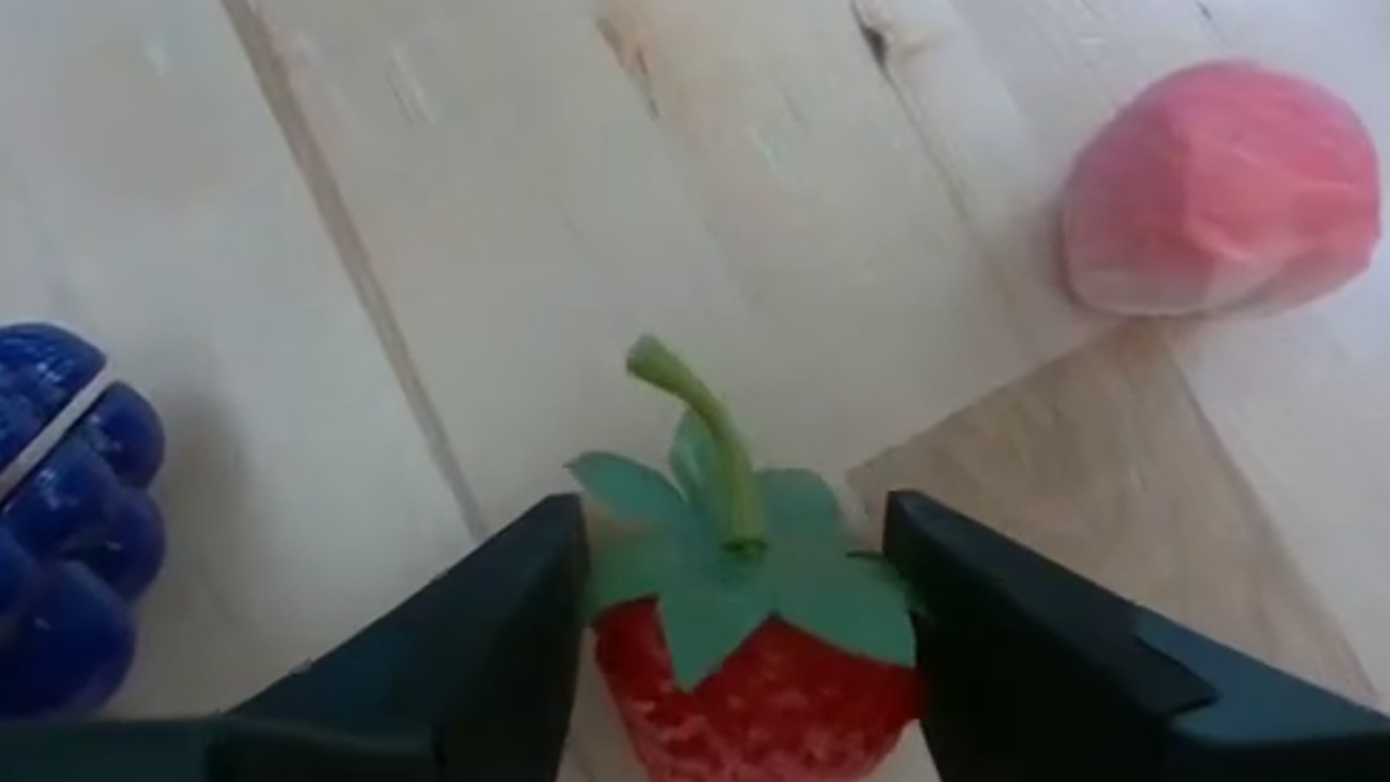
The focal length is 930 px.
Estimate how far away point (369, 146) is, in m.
0.12
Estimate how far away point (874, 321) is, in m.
0.12
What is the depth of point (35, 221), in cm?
11.5
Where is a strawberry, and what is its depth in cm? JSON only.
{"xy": [749, 666], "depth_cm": 8.5}
